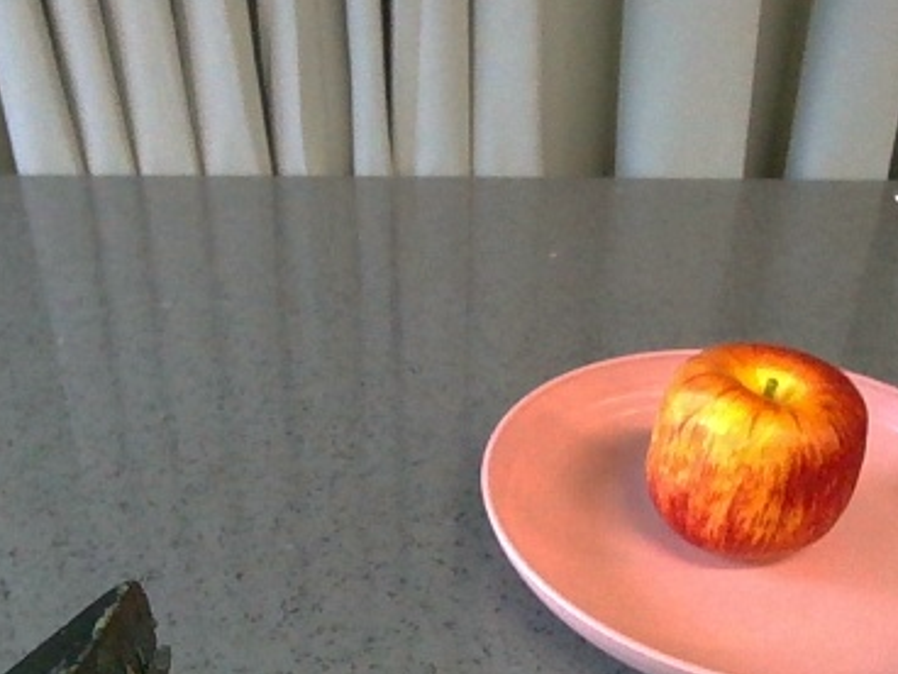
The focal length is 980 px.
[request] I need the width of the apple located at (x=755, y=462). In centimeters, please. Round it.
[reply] Probably around 6 centimeters.
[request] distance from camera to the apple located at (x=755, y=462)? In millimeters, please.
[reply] Somewhere near 299 millimeters.
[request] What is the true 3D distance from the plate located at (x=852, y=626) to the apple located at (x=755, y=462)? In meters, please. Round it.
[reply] Looks like 0.06 meters.
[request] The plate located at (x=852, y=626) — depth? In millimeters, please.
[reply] Roughly 309 millimeters.
